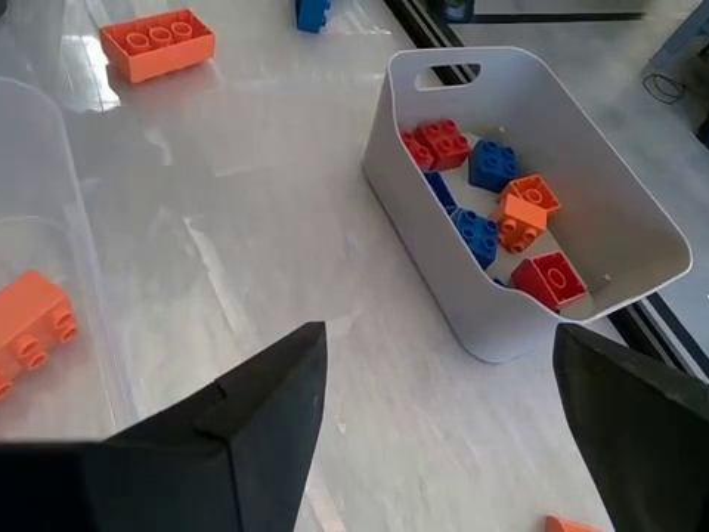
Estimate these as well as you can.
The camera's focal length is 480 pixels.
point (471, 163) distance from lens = 14.3 in.
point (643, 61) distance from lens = 97.9 in.
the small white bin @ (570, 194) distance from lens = 13.4 in.
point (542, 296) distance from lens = 10.7 in.
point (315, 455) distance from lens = 9.5 in.
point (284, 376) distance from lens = 3.1 in.
